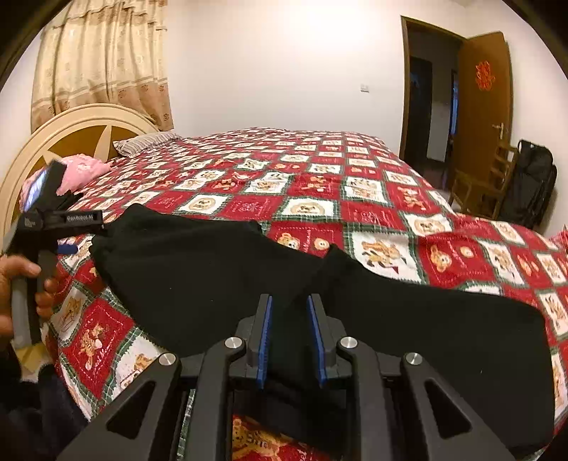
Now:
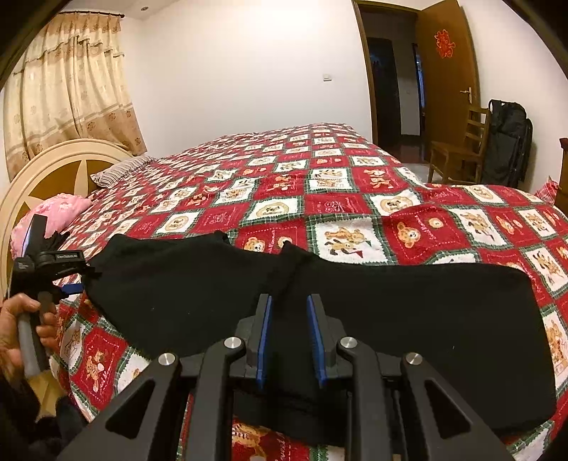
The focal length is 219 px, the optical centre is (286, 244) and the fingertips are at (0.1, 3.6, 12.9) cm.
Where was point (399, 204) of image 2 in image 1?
[432, 227]
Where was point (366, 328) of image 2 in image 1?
[390, 339]
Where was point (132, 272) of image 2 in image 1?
[151, 246]
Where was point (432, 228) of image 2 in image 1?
[463, 257]
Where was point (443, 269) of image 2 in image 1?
[474, 295]
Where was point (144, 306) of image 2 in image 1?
[161, 285]
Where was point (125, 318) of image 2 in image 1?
[135, 296]
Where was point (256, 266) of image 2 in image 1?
[293, 264]
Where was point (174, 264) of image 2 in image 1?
[201, 245]
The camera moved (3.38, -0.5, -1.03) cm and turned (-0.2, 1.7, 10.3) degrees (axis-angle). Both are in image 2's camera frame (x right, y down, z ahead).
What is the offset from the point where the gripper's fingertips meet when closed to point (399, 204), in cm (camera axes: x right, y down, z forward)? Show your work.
Match in image 1: (432, 227)
Lens distortion: too large to triangulate
Estimated depth ≈ 29.4 cm
Right of the camera ≈ 17.1 cm
Down from the camera ≈ -6.1 cm
From the fingertips = (right, down, depth) − fingertips = (17.1, -6.1, 29.4) − (0.1, 3.6, 12.9) = (17.0, -9.7, 16.5) cm
Would closing now pinch that exact spot? no
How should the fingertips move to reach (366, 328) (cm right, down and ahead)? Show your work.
Match in image 1: (390, 339)
Lens distortion: too large to triangulate
Estimated depth ≈ 14.2 cm
Right of the camera ≈ 5.7 cm
Down from the camera ≈ 6.1 cm
From the fingertips = (right, down, depth) − fingertips = (5.7, 6.1, 14.2) − (0.1, 3.6, 12.9) = (5.6, 2.5, 1.3) cm
Would closing now pinch that exact spot? no
